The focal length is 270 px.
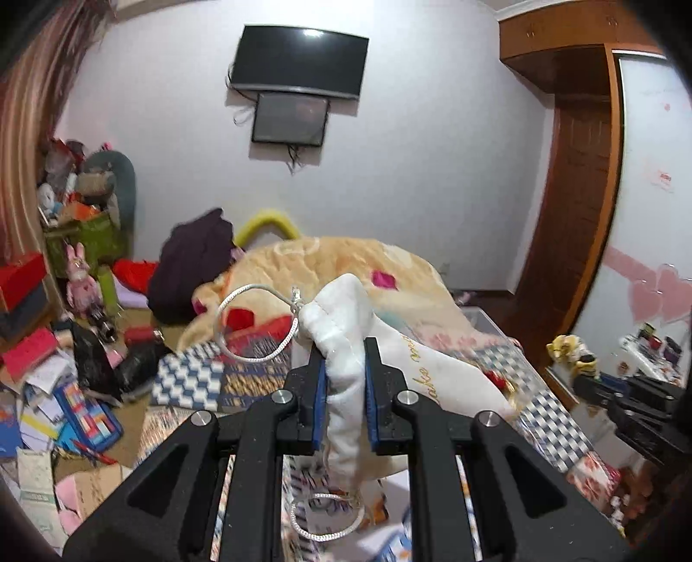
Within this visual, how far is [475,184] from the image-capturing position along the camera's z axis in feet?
5.653

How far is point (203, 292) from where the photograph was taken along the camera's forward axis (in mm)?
646

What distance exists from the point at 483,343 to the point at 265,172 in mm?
1433

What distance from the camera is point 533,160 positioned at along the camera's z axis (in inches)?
68.49

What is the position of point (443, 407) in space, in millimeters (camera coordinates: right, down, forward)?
(43, 57, 102)

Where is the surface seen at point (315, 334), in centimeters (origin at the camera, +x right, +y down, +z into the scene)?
(-1.3, 2.3, 10.8)

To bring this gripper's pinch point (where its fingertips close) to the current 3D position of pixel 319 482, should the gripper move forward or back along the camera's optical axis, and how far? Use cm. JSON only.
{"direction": "forward", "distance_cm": 5.2}

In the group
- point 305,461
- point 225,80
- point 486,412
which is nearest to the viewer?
point 486,412

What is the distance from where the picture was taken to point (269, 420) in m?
0.065

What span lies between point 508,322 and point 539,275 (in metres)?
0.511

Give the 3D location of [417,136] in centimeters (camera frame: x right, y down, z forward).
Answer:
(45.6, -91.2, 148.7)

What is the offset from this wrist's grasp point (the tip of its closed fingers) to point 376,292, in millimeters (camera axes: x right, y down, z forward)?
(83, 2, 608)

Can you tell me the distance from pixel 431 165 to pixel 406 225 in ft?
1.491

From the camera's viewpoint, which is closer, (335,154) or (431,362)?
(431,362)

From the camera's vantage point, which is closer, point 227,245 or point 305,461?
point 305,461

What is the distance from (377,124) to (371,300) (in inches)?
48.54

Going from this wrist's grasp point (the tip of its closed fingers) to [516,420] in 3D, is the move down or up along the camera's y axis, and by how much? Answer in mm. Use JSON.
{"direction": "down", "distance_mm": 144}

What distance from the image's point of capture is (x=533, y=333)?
5.959ft

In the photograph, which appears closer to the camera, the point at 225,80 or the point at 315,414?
the point at 315,414

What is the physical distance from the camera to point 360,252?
87.7 cm

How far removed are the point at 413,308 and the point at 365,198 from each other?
106.0cm

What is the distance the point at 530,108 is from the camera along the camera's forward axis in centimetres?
151.5

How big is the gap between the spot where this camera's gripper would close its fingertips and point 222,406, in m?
0.197

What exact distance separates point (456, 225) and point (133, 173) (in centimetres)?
221.4

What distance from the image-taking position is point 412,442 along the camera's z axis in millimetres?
62

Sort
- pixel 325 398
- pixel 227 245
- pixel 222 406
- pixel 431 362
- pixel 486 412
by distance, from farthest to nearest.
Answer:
pixel 227 245, pixel 222 406, pixel 431 362, pixel 325 398, pixel 486 412

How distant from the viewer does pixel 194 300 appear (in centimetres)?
63.2
